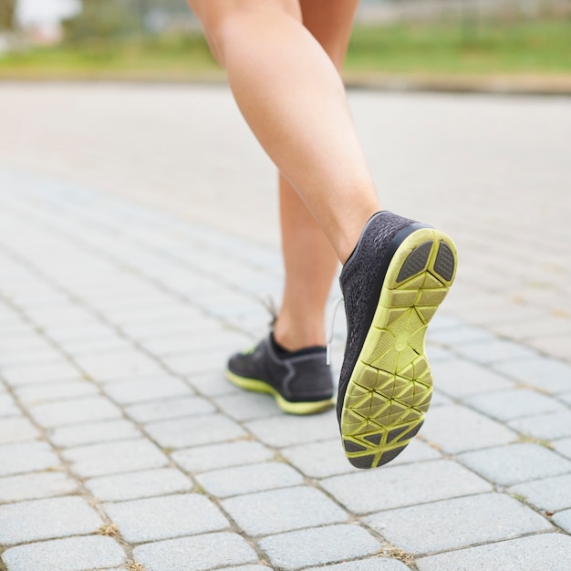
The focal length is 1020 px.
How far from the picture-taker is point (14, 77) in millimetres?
24812

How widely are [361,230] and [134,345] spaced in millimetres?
1543

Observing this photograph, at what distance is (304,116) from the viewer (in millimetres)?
1826

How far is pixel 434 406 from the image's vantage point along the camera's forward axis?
251 cm

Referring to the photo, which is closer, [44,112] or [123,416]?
[123,416]

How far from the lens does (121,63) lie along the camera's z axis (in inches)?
1160

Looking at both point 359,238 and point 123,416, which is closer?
point 359,238

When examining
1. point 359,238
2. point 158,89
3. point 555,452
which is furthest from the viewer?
point 158,89

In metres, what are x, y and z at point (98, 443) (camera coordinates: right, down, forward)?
(-0.42, 0.36, 2.31)

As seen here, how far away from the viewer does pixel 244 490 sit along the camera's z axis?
2035mm

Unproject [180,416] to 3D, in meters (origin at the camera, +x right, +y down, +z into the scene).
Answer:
(-0.26, 0.32, 2.48)

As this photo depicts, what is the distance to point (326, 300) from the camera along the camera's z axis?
2.54 metres

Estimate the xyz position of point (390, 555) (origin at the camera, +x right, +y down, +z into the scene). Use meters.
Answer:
(0.18, 0.46, 1.74)

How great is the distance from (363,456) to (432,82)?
45.2 feet

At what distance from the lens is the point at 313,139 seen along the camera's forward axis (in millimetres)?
1797

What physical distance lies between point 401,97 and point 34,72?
14527 millimetres

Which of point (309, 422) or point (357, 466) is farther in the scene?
point (309, 422)

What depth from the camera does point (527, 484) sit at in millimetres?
2012

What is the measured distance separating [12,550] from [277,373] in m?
0.90

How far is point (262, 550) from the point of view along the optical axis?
178 centimetres

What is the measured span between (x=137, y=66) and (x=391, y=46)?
761 centimetres

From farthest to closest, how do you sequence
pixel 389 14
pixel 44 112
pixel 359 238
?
pixel 389 14
pixel 44 112
pixel 359 238

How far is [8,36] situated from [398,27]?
20084 mm
